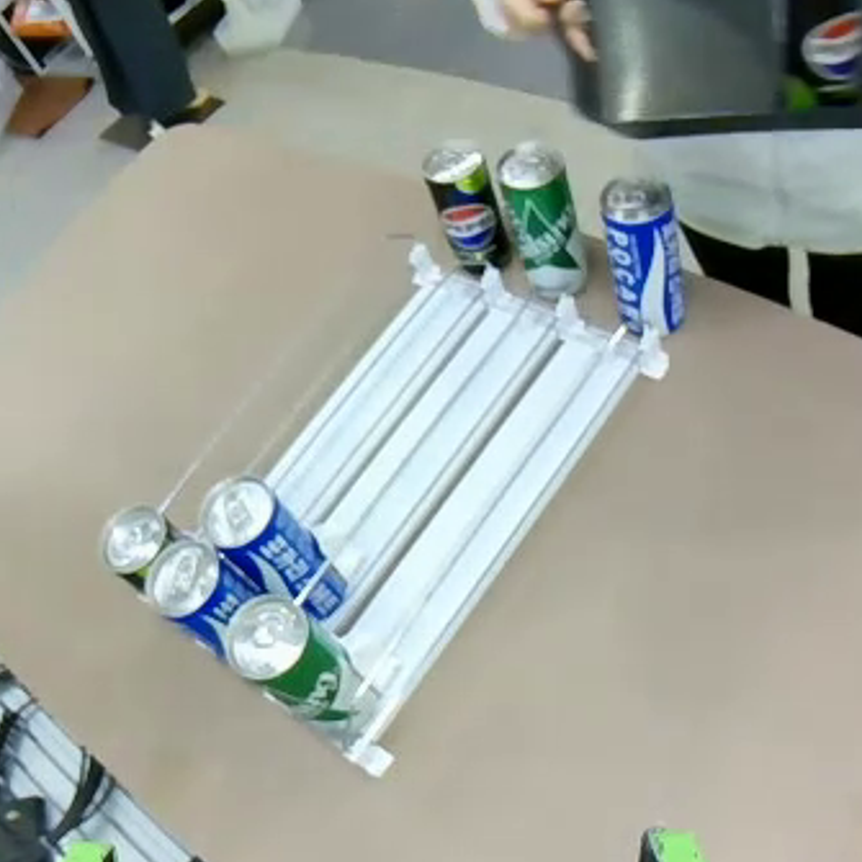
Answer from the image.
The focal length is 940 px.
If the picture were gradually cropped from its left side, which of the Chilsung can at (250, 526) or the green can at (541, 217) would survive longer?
the green can
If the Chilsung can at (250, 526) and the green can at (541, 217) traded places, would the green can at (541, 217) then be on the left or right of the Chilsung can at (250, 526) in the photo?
left
